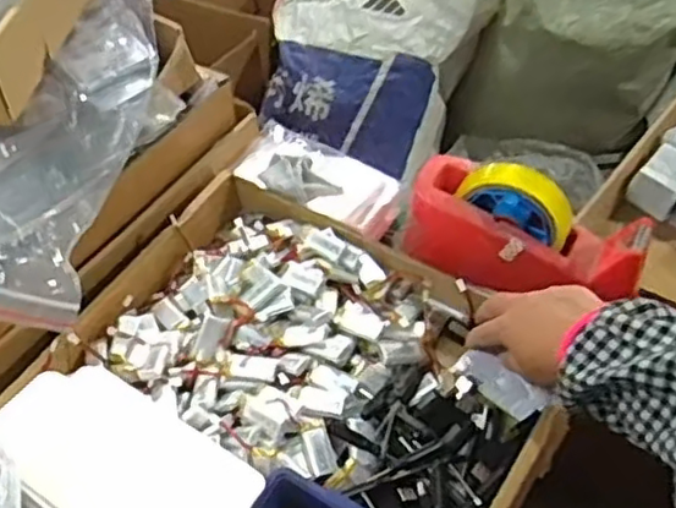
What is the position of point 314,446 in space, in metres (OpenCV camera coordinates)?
(-0.018, 0.146, 0.596)

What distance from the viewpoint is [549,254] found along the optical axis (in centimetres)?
65.6

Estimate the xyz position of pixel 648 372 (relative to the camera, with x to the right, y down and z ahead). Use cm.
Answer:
(17.7, 6.8, 46.0)

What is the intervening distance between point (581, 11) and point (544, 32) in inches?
2.62

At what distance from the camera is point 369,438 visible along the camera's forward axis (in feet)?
2.00

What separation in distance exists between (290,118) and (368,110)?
139 millimetres

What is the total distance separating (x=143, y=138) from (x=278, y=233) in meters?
0.14

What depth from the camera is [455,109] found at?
1.60m

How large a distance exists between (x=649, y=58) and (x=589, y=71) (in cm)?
10.2

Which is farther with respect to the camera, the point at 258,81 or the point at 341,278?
the point at 258,81

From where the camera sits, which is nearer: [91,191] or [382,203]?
[91,191]

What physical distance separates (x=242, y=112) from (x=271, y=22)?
0.74m

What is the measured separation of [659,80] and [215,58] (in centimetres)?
78.7

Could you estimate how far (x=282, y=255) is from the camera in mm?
704

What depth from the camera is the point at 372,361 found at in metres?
0.66

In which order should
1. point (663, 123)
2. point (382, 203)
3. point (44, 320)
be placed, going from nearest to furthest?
point (44, 320) → point (382, 203) → point (663, 123)

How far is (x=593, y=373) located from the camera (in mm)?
492

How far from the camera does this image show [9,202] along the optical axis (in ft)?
1.94

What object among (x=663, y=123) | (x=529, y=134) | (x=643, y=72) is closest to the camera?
(x=663, y=123)

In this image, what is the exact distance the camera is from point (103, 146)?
2.013 ft

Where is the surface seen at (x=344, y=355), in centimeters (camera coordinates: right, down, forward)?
(0.5, 8.2, 64.0)

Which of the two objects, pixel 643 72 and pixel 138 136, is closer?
pixel 138 136

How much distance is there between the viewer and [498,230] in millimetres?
661
